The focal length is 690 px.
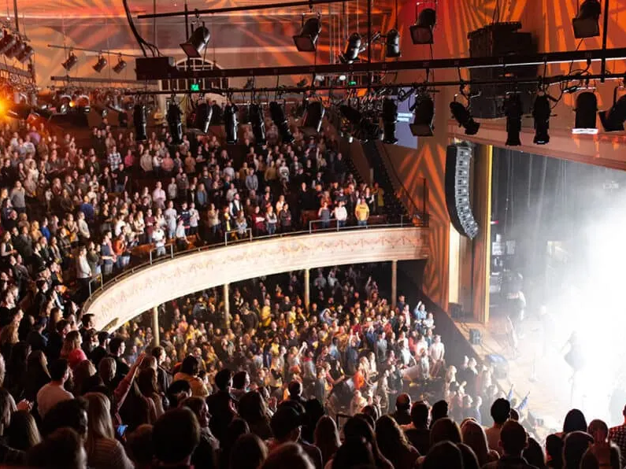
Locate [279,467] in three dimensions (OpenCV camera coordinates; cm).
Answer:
(-12, 80, 238)

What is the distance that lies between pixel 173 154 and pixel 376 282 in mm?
6633

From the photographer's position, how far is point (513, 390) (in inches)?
529

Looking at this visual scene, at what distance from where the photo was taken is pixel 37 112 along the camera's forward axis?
1316cm

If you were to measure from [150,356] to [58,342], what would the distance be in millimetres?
1738

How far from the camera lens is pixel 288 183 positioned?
56.8 feet

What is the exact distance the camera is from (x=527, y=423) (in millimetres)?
11991

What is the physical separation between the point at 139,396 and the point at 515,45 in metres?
9.22

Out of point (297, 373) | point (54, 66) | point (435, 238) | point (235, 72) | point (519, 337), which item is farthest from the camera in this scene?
point (54, 66)

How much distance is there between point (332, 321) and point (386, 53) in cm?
654

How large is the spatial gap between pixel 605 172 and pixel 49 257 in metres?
10.3

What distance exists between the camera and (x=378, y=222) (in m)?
18.1

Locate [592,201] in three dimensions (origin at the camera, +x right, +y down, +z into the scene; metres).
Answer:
(5.66, -0.68, 13.93)

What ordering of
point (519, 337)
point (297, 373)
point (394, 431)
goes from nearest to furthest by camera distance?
point (394, 431) < point (297, 373) < point (519, 337)

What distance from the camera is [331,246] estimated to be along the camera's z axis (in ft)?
57.5

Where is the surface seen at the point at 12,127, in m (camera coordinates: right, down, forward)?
(-8.18, -2.91, 18.95)

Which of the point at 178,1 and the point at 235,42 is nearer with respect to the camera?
the point at 178,1

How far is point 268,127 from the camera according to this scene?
20.1 metres

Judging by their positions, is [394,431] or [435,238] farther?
[435,238]

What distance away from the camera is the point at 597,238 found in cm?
1400

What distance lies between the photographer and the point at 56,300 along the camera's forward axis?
28.2 ft

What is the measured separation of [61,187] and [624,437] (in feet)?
36.1
